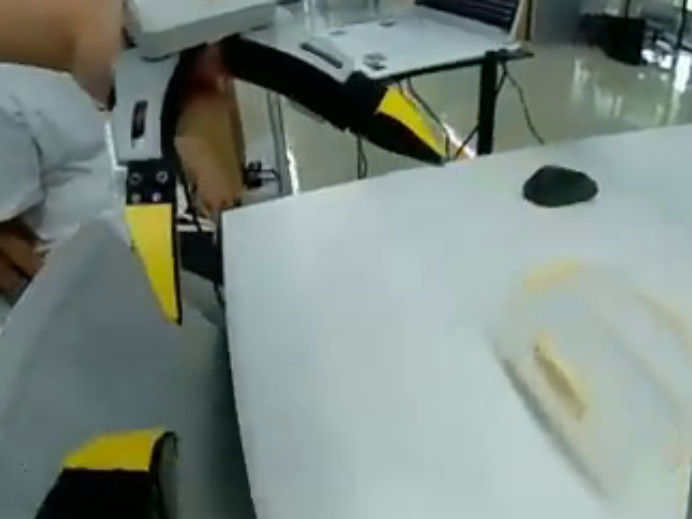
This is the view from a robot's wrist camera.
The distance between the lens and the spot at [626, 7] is 150.4 in.
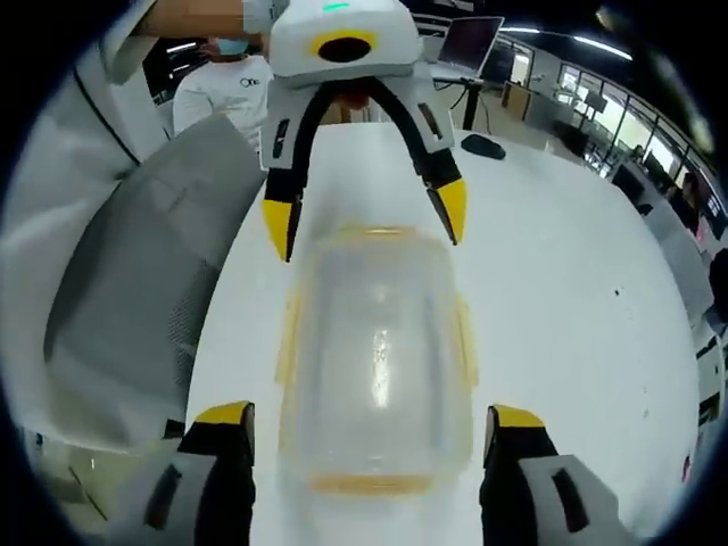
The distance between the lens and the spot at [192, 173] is 10.1 in.
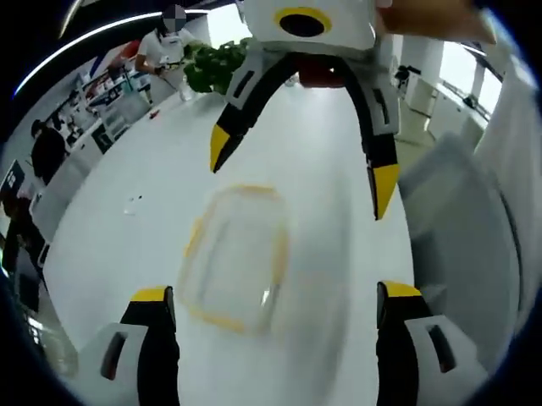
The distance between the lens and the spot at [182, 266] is 10.0 in.
